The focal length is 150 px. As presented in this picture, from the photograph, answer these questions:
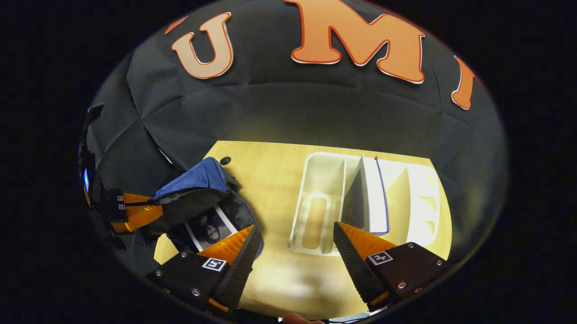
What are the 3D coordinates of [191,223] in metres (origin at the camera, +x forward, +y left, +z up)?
(0.327, 0.294, -0.196)

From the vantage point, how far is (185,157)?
65.0 cm

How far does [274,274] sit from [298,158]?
46.9 cm

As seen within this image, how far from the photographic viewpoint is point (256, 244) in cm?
11.9

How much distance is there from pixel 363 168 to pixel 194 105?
632 millimetres

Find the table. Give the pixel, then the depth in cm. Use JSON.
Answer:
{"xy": [271, 180], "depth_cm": 50.8}

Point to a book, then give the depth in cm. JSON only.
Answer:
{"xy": [369, 197], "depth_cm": 18.3}

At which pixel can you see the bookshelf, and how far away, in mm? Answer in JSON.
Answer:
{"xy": [316, 202], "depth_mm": 417}

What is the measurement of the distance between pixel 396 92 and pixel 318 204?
448 mm

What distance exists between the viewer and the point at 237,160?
1.953 ft

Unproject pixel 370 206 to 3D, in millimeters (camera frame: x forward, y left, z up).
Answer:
(171, -111, -64)

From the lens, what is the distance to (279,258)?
31.9cm

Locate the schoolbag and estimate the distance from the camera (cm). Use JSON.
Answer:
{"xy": [198, 180], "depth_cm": 38.4}

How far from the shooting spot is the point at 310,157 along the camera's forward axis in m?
0.324

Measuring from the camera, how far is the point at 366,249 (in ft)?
0.259

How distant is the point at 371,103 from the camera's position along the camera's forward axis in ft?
1.132

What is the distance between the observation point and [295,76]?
0.328 metres

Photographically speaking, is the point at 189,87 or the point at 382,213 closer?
the point at 382,213

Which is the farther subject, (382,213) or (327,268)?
(327,268)

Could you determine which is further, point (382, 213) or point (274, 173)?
point (274, 173)

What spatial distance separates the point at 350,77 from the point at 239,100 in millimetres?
360
